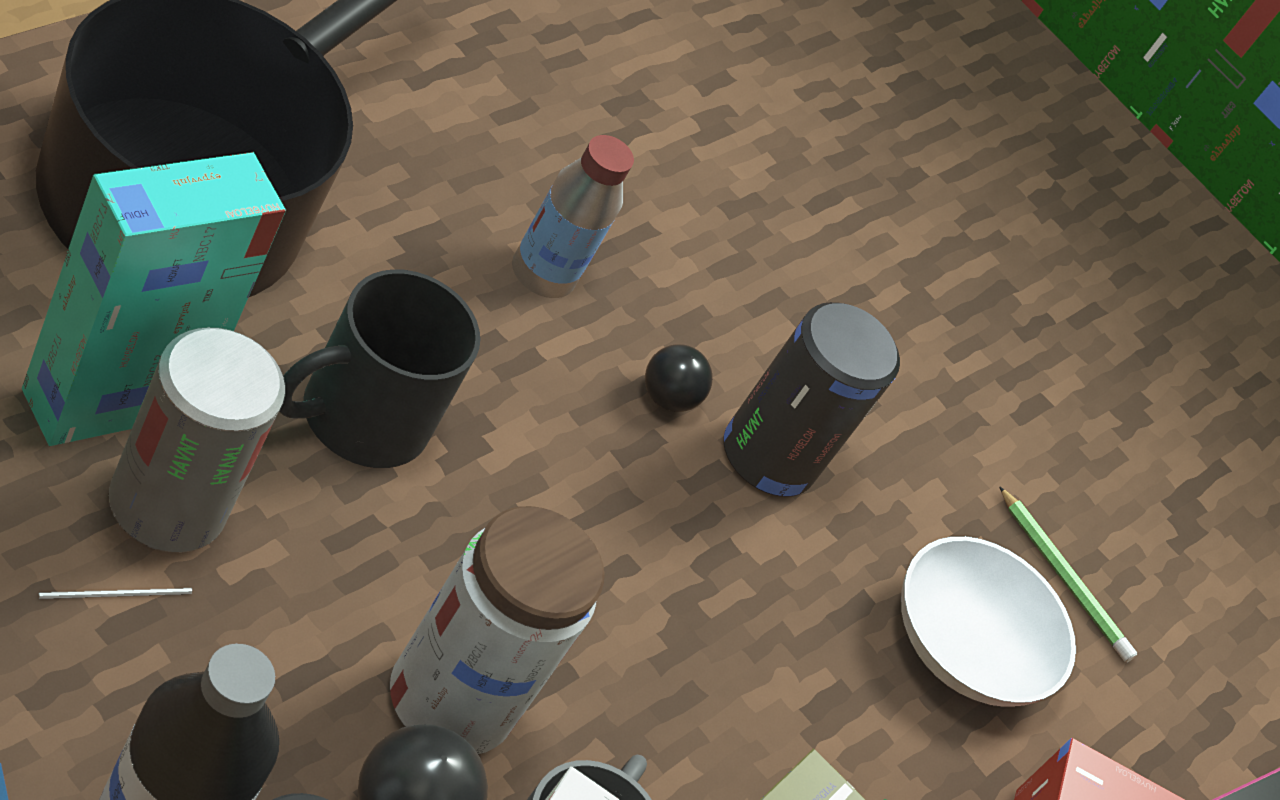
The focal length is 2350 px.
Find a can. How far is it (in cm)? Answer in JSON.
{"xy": [195, 439], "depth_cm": 119.6}
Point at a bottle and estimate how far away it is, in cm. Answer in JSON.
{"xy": [573, 219], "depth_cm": 145.3}
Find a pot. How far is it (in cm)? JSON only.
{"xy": [202, 104], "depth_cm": 147.7}
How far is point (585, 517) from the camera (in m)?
1.407
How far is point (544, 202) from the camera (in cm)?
147.2
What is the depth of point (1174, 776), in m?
1.470
